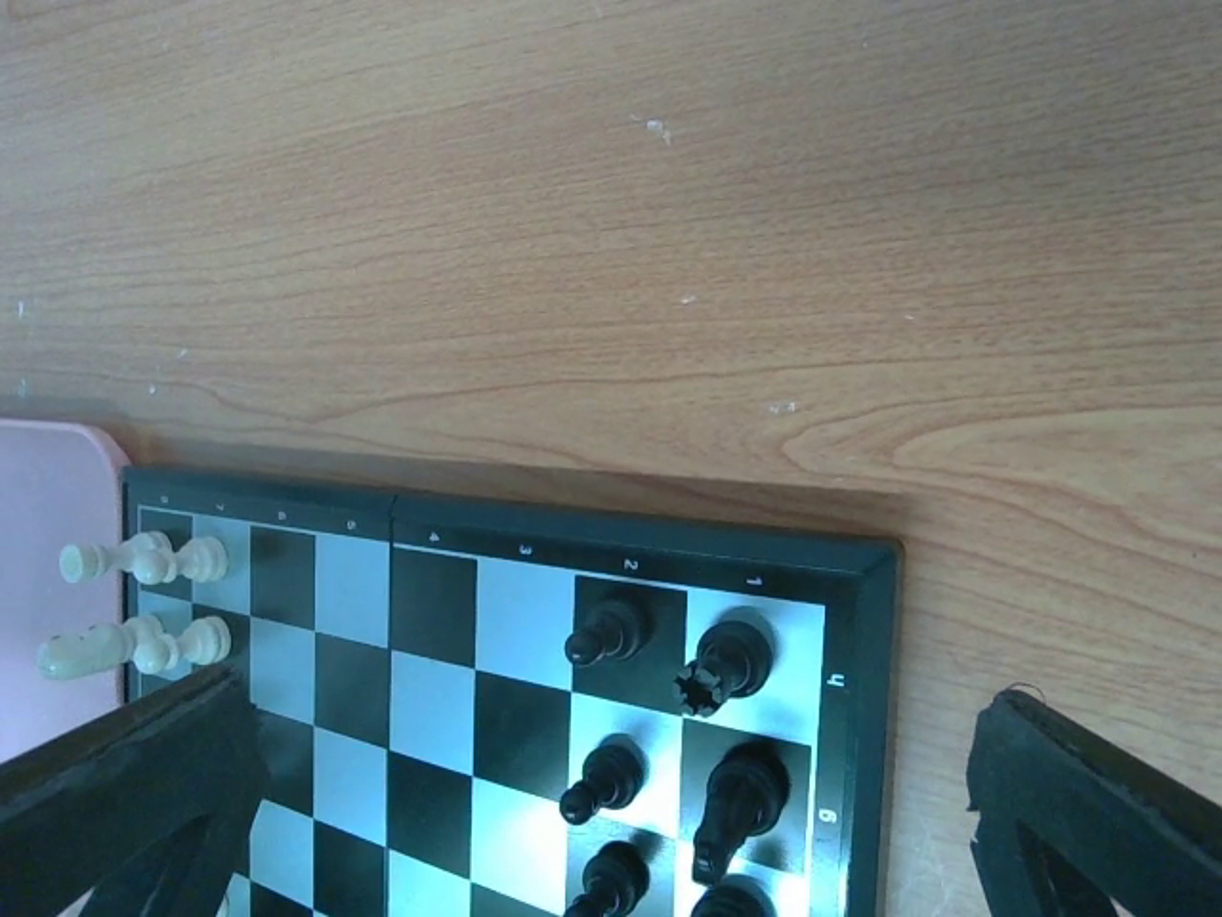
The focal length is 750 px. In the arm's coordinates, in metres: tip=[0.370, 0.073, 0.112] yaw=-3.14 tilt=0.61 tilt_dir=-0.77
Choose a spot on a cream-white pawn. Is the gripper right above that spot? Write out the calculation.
Cream-white pawn: pixel (205, 640)
Going straight down, the gripper lands at: (789, 594)
Error right in the image ≈ -0.198 m
Error up in the image ≈ -0.037 m
Image right, in the arm's axes = (cos(yaw), sin(yaw)) = (cos(-3.14), sin(-3.14)) = (-1.000, -0.002)
Image up, in the arm's axes = (-sin(yaw), cos(yaw)) = (0.002, -1.000)
Move = error right × image right + error up × image up = -0.198 × (-1.000, -0.002) + (-0.037) × (0.002, -1.000) = (0.198, 0.037) m
Goal = tip + move = (0.370, 0.073) + (0.198, 0.037) = (0.568, 0.110) m
Distance to move = √(0.198² + 0.037²) = 0.201 m
Lined up (within 0.02 m)? 0.201 ≥ 0.02, so no
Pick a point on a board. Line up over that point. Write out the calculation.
Board: pixel (401, 621)
Going straight down, the gripper lands at: (789, 594)
Error right in the image ≈ -0.116 m
Error up in the image ≈ -0.021 m
Image right, in the arm's axes = (cos(yaw), sin(yaw)) = (cos(-3.14), sin(-3.14)) = (-1.000, -0.002)
Image up, in the arm's axes = (-sin(yaw), cos(yaw)) = (0.002, -1.000)
Move = error right × image right + error up × image up = -0.116 × (-1.000, -0.002) + (-0.021) × (0.002, -1.000) = (0.116, 0.021) m
Goal = tip + move = (0.370, 0.073) + (0.116, 0.021) = (0.486, 0.094) m
Distance to move = √(0.116² + 0.021²) = 0.118 m
Lined up to begin with (within 0.02 m)? 0.118 ≥ 0.02, so no
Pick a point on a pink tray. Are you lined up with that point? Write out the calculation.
Pink tray: pixel (62, 497)
Going straight down, the gripper lands at: (789, 594)
Error right in the image ≈ -0.326 m
Error up in the image ≈ 0.005 m
Image right, in the arm's axes = (cos(yaw), sin(yaw)) = (cos(-3.14), sin(-3.14)) = (-1.000, -0.002)
Image up, in the arm's axes = (-sin(yaw), cos(yaw)) = (0.002, -1.000)
Move = error right × image right + error up × image up = -0.326 × (-1.000, -0.002) + 0.005 × (0.002, -1.000) = (0.326, -0.004) m
Goal = tip + move = (0.370, 0.073) + (0.326, -0.004) = (0.696, 0.069) m
Distance to move = √(0.326² + (-0.004)²) = 0.326 m
Lined up (within 0.02 m)? 0.326 ≥ 0.02, so no
